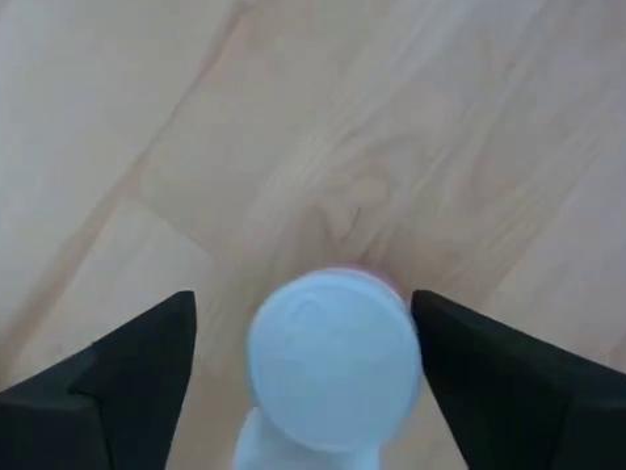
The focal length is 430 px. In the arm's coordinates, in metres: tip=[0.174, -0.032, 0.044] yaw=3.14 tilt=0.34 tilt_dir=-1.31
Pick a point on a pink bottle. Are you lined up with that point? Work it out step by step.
Pink bottle: at (332, 359)
Spot straight below the gripper: (306, 312)
Error right in the image ≈ 0.006 m
Error up in the image ≈ -0.006 m
Image right, in the arm's axes = (cos(yaw), sin(yaw)) = (cos(3.14), sin(3.14)) = (-1.000, 0.002)
Image up, in the arm's axes = (-sin(yaw), cos(yaw)) = (-0.002, -1.000)
Move = error right × image right + error up × image up = 0.006 × (-1.000, 0.002) + (-0.006) × (-0.002, -1.000) = (-0.006, 0.006) m
Target = tip + move = (0.174, -0.032) + (-0.006, 0.006) = (0.168, -0.026) m
Length of the move = √((-0.006)² + 0.006²) = 0.008 m
Lined up (within 0.02 m)? 0.008 < 0.02, so yes
